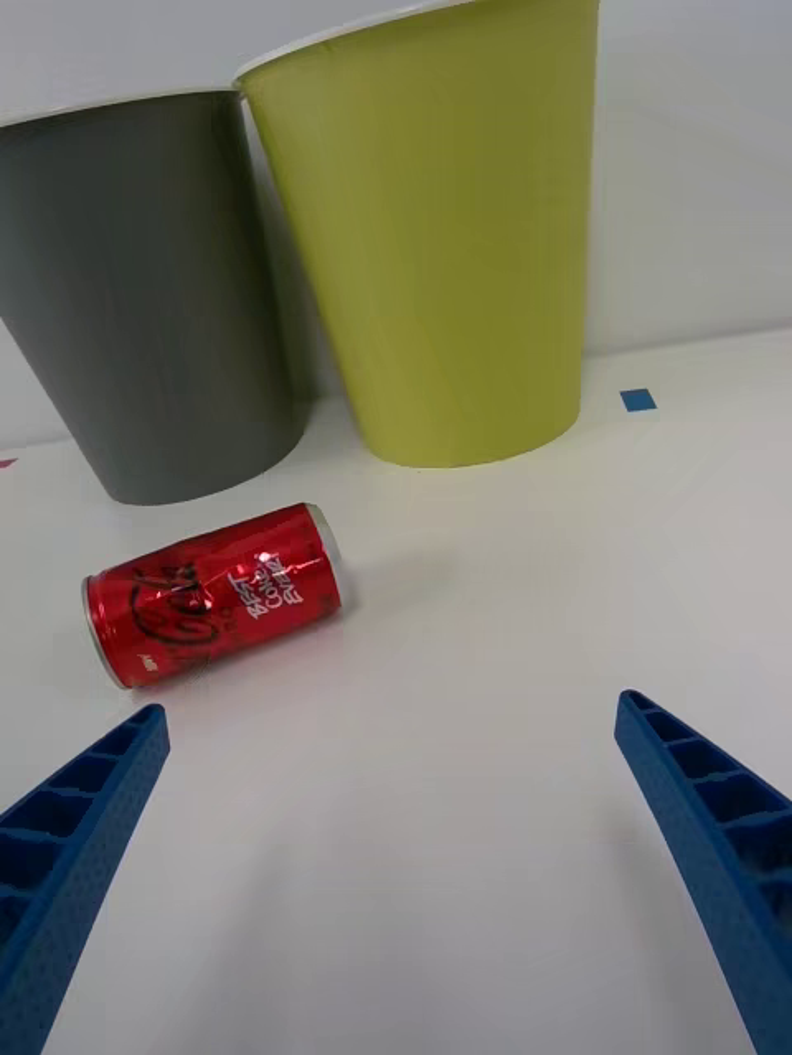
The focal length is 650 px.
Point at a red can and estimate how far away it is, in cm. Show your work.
Position in the image: (205, 599)
Opposite edges: (94, 640), (336, 549)
Span in pixels = √((336 − 94)² + (640 − 549)²) = 259 px
Actual span ≈ 10.4 cm
Depth = focal length × actual span / span in pixels = 650 × 10.4 / 259 = 26.1 cm
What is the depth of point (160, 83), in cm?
45.2
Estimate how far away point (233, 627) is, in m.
0.267
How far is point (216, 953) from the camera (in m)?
0.180
